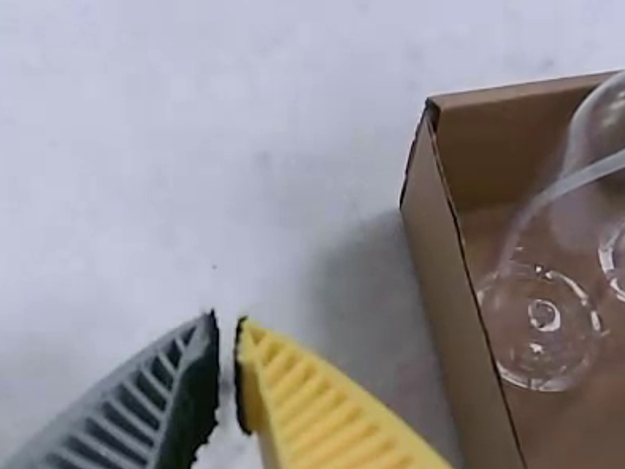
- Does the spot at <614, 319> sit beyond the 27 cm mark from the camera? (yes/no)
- No
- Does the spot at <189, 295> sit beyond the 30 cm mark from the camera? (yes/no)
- No
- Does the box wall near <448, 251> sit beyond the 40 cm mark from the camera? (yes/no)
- No
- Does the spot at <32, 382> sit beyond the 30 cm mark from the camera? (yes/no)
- No
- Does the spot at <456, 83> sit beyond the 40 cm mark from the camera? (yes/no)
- No
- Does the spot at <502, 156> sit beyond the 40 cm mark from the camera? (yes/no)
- No
